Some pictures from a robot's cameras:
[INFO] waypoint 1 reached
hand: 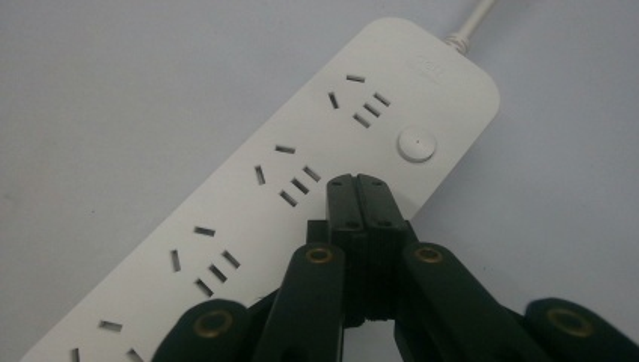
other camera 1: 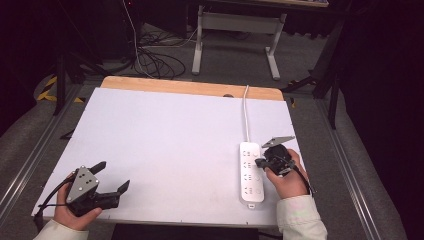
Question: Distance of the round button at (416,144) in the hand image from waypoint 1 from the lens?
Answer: Somewhere near 124 millimetres.

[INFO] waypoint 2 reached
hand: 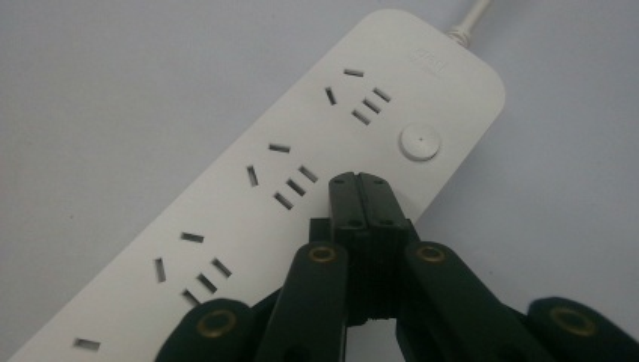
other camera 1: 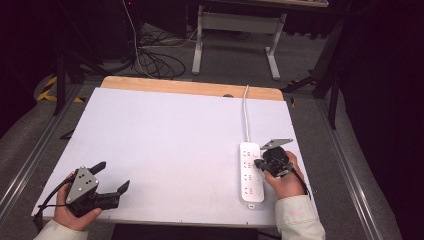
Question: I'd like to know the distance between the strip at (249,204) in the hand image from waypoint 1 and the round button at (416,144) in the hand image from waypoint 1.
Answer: Roughly 67 millimetres.

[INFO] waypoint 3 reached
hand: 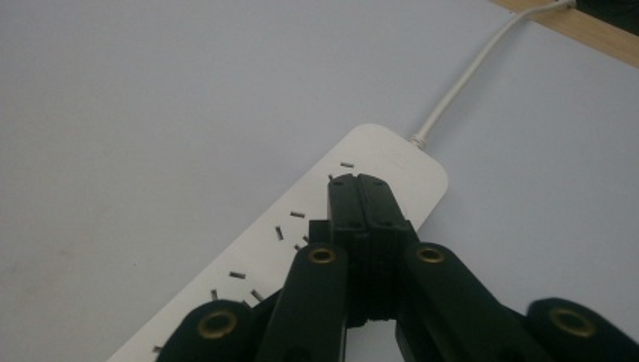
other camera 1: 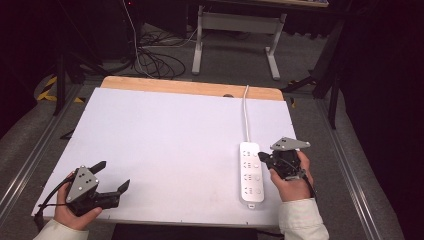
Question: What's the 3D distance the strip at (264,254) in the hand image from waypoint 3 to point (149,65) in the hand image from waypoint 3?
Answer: Best guess: 195 millimetres.

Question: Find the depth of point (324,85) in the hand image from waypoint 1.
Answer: Around 134 millimetres.

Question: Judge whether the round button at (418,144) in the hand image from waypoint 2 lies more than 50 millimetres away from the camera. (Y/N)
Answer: Y

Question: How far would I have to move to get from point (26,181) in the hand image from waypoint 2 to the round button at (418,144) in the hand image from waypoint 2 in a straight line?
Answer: Straight line: 167 millimetres.

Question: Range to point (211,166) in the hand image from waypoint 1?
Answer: About 157 millimetres from the camera.

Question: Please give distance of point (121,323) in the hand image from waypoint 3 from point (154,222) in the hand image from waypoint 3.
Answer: The distance is about 57 millimetres.

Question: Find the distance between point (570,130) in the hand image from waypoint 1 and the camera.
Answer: Estimated at 163 millimetres.

